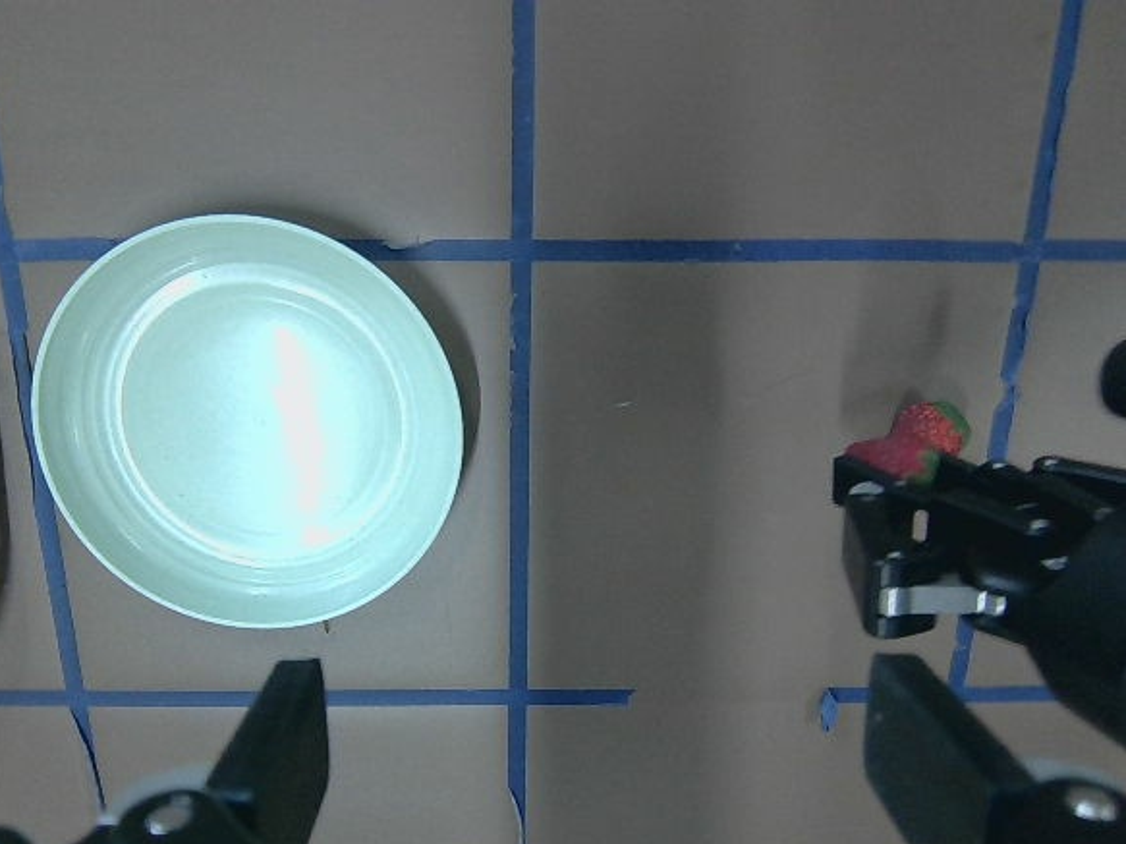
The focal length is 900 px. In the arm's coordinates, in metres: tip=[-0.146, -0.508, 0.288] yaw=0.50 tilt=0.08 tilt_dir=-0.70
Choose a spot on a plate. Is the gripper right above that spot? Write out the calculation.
Plate: at (250, 416)
Where the gripper would land: (548, 374)
Offset right in the picture ~ -0.144 m
Offset up in the picture ~ -0.017 m
Picture right, in the arm's axes = (cos(yaw), sin(yaw)) = (cos(0.50), sin(0.50)) = (0.878, 0.479)
Picture up, in the arm's axes = (-sin(yaw), cos(yaw)) = (-0.479, 0.878)
Move = offset right * picture right + offset up * picture up = -0.144 * (0.878, 0.479) + (-0.017) * (-0.479, 0.878) = (-0.118, -0.084) m
New position = tip + move = (-0.146, -0.508) + (-0.118, -0.084) = (-0.264, -0.592) m
Length of the move = sqrt((-0.118)**2 + (-0.084)**2) = 0.145 m
Lined up (within 0.02 m)? 0.145 >= 0.02, so no
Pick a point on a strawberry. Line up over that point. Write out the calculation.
Strawberry: at (935, 423)
Where the gripper would land: (548, 374)
Offset right in the picture ~ 0.180 m
Offset up in the picture ~ -0.022 m
Picture right, in the arm's axes = (cos(yaw), sin(yaw)) = (cos(0.50), sin(0.50)) = (0.878, 0.479)
Picture up, in the arm's axes = (-sin(yaw), cos(yaw)) = (-0.479, 0.878)
Move = offset right * picture right + offset up * picture up = 0.180 * (0.878, 0.479) + (-0.022) * (-0.479, 0.878) = (0.169, 0.067) m
New position = tip + move = (-0.146, -0.508) + (0.169, 0.067) = (0.023, -0.441) m
Length of the move = sqrt(0.169**2 + 0.067**2) = 0.182 m
Lined up already (within 0.02 m)? 0.182 >= 0.02, so no
